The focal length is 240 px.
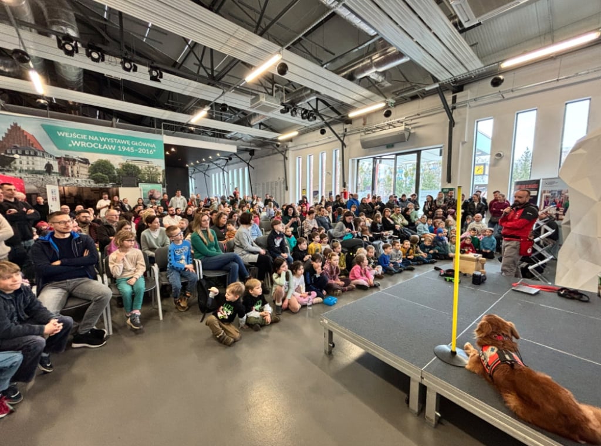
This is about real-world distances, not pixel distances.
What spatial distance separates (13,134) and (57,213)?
266 inches

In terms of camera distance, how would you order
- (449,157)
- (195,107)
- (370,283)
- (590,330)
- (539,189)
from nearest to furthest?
(590,330) < (370,283) < (539,189) < (449,157) < (195,107)

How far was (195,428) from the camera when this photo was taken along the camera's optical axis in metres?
1.49

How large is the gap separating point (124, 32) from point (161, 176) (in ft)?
14.0

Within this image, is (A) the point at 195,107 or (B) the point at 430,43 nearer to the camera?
(B) the point at 430,43

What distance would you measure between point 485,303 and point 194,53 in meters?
7.04

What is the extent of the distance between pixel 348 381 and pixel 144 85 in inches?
429

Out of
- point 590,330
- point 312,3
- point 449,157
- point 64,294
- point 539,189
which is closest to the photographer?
point 590,330

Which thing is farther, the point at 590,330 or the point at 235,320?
the point at 235,320

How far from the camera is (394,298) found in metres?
2.46

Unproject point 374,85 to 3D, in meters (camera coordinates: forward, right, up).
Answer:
(7.10, 2.17, 4.01)

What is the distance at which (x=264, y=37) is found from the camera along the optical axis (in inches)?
217

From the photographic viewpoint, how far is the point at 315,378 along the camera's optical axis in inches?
74.8

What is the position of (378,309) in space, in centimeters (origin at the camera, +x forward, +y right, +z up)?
(223, 72, -80)

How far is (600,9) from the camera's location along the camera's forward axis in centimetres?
439

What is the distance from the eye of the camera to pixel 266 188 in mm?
14609

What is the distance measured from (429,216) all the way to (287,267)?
597 centimetres

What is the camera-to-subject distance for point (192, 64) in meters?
6.82

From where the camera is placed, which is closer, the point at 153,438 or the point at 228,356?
the point at 153,438

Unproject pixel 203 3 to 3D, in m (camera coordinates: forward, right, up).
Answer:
(4.56, -1.83, 4.13)

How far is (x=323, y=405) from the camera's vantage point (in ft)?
5.42

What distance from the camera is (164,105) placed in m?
9.66

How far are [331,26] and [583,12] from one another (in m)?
4.65
